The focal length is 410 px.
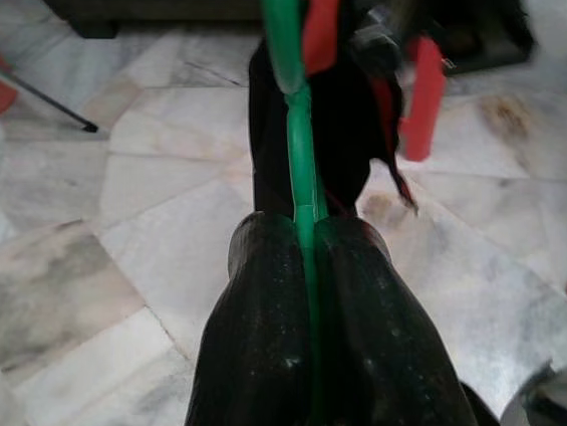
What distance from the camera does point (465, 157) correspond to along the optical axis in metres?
0.960

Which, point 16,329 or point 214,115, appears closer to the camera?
point 16,329

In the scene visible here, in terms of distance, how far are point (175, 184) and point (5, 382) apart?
515 millimetres

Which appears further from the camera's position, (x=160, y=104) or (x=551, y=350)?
(x=160, y=104)

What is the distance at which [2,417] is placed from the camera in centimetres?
75.4

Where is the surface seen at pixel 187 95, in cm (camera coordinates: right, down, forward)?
(-25.1, -30.4, 104.1)

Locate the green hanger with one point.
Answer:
[303, 166]

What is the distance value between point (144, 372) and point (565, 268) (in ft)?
2.816

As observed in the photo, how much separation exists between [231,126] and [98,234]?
0.400 meters

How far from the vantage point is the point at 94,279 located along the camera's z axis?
2.797 ft

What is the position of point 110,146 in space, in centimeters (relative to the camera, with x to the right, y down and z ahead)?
(-42.9, -16.5, 99.0)

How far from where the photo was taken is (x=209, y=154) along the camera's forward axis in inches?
38.01

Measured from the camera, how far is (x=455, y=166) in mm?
950

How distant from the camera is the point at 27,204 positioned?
93.5 cm

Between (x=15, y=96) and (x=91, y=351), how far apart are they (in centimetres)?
72.8

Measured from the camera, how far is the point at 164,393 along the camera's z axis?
2.469 ft

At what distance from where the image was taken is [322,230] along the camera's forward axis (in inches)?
3.20
